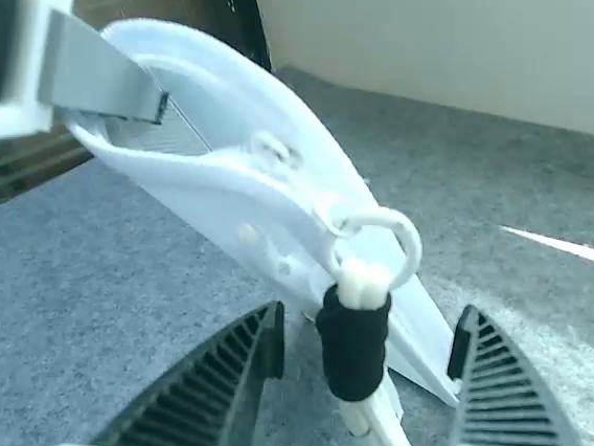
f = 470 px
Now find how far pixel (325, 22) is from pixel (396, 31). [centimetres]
11.4 centimeters
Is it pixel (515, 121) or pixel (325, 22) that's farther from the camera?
pixel (325, 22)
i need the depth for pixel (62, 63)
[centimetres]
12.3 centimeters
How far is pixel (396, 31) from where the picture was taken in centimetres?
52.6 centimeters
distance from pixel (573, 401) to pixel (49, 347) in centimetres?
33.5 centimeters
